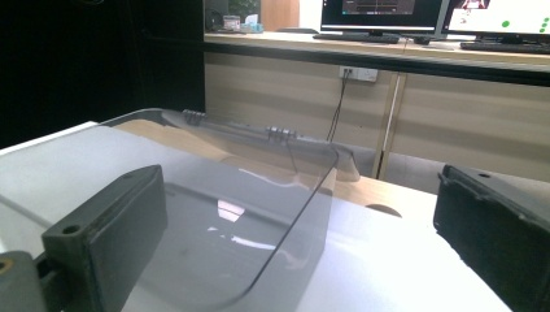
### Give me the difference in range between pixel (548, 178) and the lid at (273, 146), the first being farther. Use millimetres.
About 899 millimetres

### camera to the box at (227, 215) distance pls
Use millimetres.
About 307 millimetres

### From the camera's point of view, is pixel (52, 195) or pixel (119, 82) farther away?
Pixel (119, 82)

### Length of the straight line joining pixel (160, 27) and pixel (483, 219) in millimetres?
About 1480 millimetres

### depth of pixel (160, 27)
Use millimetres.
About 1292 millimetres

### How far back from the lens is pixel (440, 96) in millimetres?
About 1221 millimetres

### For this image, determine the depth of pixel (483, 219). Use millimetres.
About 70 millimetres

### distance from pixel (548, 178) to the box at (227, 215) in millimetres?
About 1472 millimetres

